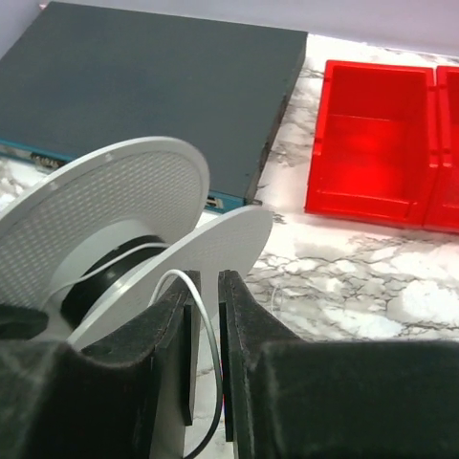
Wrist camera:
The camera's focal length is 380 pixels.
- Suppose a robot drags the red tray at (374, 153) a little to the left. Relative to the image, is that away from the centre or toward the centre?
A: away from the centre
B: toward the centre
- B
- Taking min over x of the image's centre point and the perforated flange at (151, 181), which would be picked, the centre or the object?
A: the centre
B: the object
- B
